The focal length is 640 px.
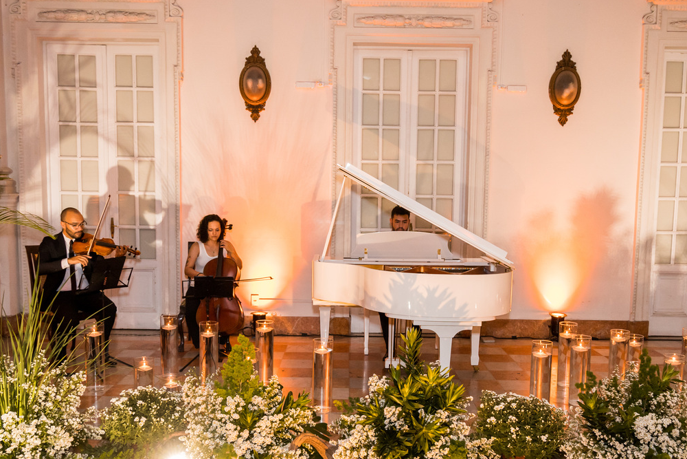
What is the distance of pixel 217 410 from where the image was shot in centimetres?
313

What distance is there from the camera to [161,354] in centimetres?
511

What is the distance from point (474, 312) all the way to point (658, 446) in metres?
1.65

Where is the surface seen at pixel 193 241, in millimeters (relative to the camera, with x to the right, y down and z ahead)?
(-1504, 129, 6418)

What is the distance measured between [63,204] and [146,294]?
1290 mm

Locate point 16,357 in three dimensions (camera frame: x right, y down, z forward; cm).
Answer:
(-163, 64, 317)

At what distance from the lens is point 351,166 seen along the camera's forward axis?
495cm

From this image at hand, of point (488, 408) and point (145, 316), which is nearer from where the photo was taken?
point (488, 408)

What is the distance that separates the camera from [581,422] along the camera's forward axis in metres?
3.53

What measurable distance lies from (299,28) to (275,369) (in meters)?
3.39

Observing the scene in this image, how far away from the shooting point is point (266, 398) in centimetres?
321

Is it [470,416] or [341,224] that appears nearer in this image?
[470,416]

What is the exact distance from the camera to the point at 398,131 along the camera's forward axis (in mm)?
6710

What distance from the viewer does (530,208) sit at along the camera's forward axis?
21.6 ft

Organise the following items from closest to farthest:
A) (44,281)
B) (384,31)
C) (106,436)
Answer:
(106,436) → (44,281) → (384,31)

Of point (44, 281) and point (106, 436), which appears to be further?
point (44, 281)

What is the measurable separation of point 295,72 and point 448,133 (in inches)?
66.7

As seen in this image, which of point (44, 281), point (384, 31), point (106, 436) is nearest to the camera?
point (106, 436)

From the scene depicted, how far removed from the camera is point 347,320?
6.72 m

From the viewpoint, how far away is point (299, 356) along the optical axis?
581 cm

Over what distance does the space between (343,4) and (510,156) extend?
227 centimetres

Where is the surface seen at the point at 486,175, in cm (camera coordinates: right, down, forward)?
(147, -54, 656)

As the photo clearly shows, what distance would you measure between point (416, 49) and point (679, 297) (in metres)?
3.80
